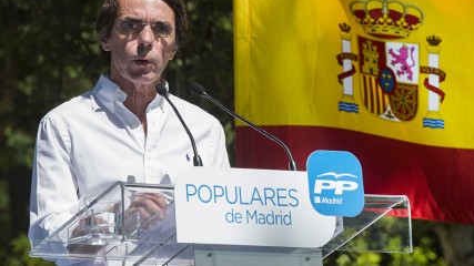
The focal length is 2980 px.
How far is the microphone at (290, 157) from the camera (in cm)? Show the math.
Edges: (191, 82), (297, 169)
True span across the view: about 38.4 cm
Apparent span = sqrt((297 - 191)^2 + (169 - 82)^2) = 137 px
Depth = focal length * true span / apparent span = 2980 * 38.4 / 137 = 835.3 cm
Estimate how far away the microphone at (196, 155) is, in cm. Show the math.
Edges: (159, 81), (201, 166)
True span across the view: about 25.9 cm
Apparent span = sqrt((201 - 159)^2 + (166 - 81)^2) = 95 px
Depth = focal length * true span / apparent span = 2980 * 25.9 / 95 = 812.4 cm
